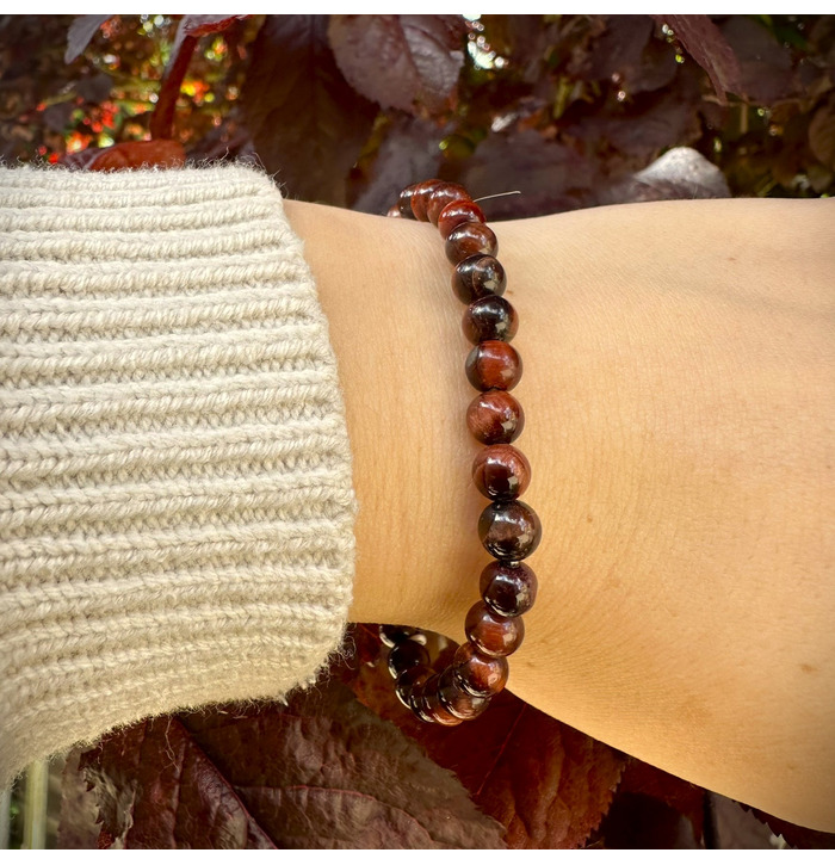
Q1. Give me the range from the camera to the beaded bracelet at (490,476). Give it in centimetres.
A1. Depth: 17.0 centimetres.

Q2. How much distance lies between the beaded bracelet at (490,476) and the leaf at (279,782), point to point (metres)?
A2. roughly 0.065 metres

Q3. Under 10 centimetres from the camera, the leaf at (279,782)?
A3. No.

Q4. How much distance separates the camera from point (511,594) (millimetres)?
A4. About 170 millimetres.

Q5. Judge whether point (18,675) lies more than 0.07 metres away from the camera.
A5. Yes.

